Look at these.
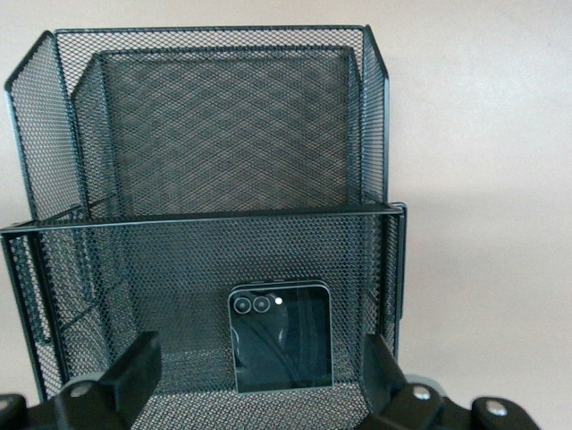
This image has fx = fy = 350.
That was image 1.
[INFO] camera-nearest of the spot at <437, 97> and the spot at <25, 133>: The spot at <25, 133>
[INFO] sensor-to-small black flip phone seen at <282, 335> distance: 245 mm
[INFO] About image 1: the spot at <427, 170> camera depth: 368 mm
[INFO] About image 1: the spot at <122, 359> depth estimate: 125 mm
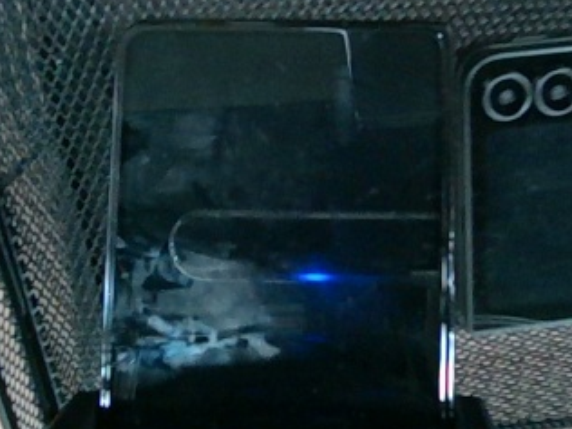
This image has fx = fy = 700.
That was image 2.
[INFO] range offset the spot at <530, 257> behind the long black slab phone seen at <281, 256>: 44 mm
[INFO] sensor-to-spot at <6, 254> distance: 200 mm
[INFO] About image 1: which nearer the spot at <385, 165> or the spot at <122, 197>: The spot at <385, 165>
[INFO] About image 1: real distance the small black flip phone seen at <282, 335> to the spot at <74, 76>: 265 mm
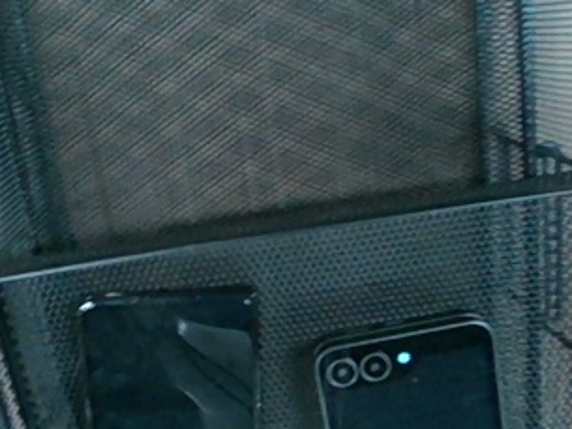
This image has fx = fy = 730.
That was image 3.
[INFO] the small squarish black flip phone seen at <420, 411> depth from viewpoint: 296 mm
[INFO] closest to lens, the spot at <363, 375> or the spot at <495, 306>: The spot at <363, 375>
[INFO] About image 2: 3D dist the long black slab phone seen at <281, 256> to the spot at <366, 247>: 17 mm
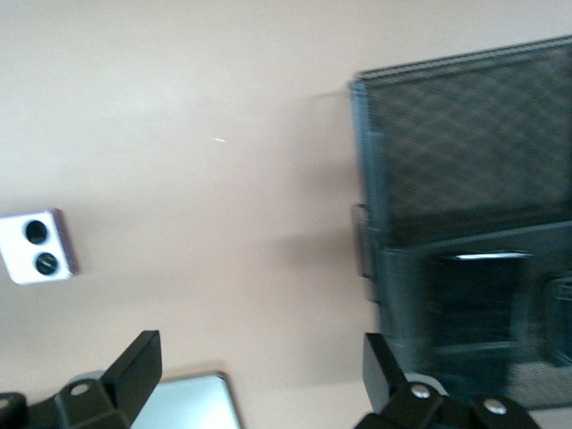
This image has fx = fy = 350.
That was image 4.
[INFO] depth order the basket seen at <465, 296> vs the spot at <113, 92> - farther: The spot at <113, 92>
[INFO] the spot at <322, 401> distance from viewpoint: 472 mm
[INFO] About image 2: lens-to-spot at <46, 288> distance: 224 mm
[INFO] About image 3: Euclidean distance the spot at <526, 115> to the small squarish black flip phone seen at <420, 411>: 151 mm
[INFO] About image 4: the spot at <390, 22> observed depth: 356 mm
